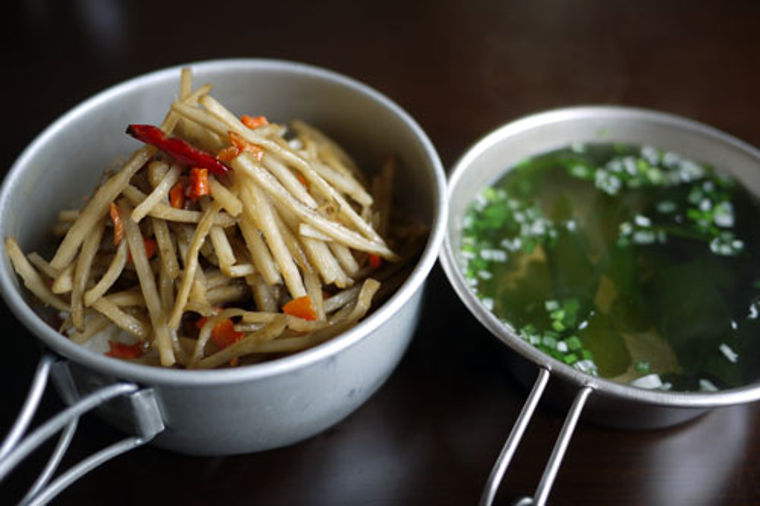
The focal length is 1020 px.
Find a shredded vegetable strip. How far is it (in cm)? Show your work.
Location: (148, 289)
Edge pixels: (123, 201), (171, 365)
Size in the image = sqrt((171 - 123)**2 + (365 - 201)**2) = 171 px
Actual size ~ 4.6 cm
Distance = focal length * actual size / size in the image = 1020 * 4.6 / 171 = 27.4 cm
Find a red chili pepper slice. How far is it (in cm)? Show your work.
Location: (177, 148)
Edge pixels: (128, 126), (227, 170)
Size in the image = sqrt((227 - 128)**2 + (170 - 126)**2) = 108 px
Actual size ~ 2.9 cm
Distance = focal length * actual size / size in the image = 1020 * 2.9 / 108 = 27.4 cm
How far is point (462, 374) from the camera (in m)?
0.312
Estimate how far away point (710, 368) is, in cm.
29.7
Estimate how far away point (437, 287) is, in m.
0.339
